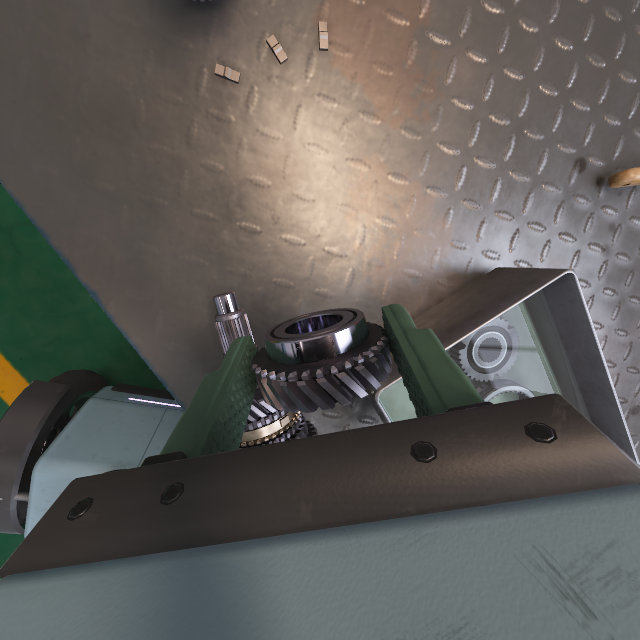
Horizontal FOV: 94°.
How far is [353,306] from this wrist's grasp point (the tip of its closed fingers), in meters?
0.15

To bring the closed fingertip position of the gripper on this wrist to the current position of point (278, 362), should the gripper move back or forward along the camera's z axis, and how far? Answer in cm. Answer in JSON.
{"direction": "back", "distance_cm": 2.7}

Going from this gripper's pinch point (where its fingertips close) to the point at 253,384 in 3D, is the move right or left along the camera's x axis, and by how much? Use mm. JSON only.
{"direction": "left", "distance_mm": 30}

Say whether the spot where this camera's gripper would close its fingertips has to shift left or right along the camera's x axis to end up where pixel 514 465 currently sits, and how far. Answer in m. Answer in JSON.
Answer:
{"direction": "right", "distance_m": 0.032}

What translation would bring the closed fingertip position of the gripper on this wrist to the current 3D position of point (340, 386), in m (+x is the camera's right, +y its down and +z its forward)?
(0.009, 0.018, -0.033)

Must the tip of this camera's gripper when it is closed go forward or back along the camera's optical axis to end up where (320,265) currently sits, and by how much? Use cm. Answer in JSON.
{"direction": "forward", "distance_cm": 12.8}

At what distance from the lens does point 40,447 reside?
23.64 inches

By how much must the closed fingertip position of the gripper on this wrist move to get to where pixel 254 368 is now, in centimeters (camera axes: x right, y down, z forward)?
(-2.9, 1.3, -2.0)

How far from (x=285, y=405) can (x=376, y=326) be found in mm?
59

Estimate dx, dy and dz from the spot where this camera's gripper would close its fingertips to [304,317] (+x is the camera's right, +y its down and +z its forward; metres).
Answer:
(-0.008, -0.010, 0.003)

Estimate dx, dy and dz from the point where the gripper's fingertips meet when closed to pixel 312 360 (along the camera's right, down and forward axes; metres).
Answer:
(-0.003, 0.007, -0.034)

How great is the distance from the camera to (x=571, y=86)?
288mm

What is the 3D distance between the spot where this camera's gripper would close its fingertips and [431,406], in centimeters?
7.9

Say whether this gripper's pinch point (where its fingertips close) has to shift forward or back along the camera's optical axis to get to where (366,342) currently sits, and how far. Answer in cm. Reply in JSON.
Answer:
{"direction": "back", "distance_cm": 2.4}

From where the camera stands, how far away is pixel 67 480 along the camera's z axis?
548 millimetres

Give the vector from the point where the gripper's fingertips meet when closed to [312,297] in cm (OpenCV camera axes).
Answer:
(-0.7, -3.1, 13.2)

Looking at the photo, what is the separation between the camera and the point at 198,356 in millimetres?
278

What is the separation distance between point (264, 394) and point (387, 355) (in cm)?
5.7

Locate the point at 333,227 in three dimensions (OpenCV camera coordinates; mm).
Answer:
(13, -86, 276)

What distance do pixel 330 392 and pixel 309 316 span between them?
5.2cm
